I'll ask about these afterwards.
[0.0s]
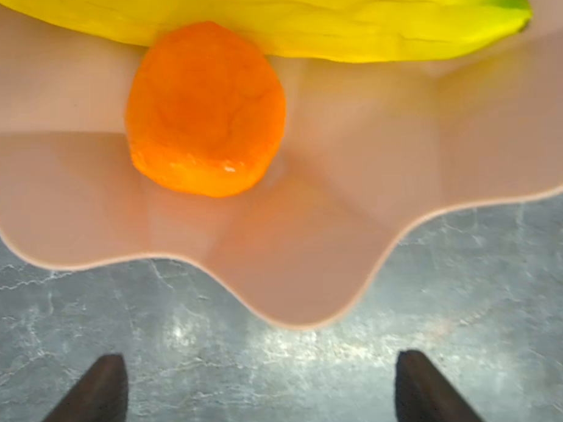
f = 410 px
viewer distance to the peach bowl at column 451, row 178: 150 mm
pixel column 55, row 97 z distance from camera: 155 mm
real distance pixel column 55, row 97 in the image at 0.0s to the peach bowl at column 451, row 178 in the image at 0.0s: 153 mm
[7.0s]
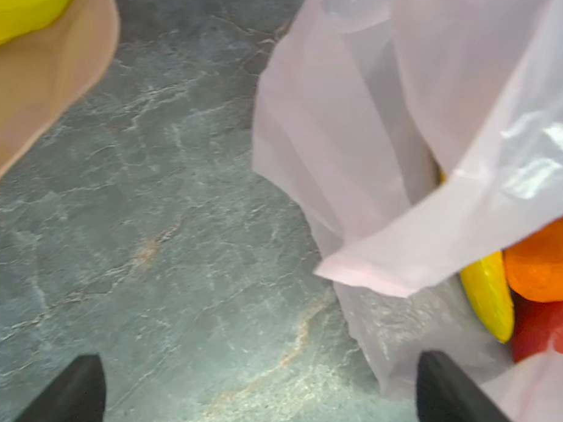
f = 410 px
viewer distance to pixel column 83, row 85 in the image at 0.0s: 161 mm
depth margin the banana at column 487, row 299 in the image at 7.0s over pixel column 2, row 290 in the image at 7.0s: 63 mm
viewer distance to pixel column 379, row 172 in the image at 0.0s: 161 mm
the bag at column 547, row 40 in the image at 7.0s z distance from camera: 107 mm
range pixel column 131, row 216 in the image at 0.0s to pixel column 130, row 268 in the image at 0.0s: 69 mm
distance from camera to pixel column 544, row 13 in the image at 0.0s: 137 mm
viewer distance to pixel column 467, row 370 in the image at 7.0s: 324 mm
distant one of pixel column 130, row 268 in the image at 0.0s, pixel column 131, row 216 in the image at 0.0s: pixel column 130, row 268 in the image at 0.0s
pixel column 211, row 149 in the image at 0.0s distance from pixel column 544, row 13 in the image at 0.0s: 119 mm
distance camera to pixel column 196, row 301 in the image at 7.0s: 264 mm
